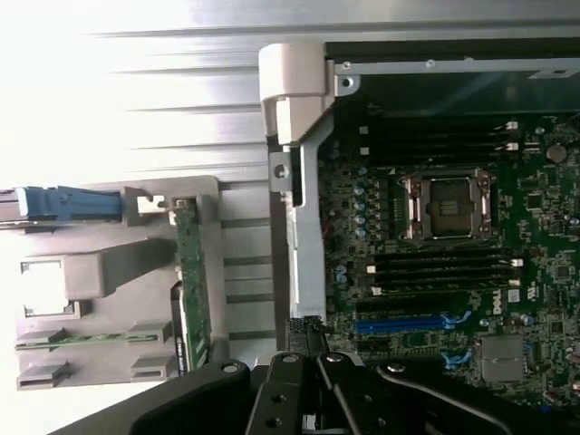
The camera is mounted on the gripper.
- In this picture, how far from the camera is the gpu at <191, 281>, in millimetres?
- Somewhere near 309 millimetres.
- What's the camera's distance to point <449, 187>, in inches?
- It's about 14.1 inches away.
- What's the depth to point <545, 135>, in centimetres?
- Point <545, 135> sits about 36.2 centimetres away.
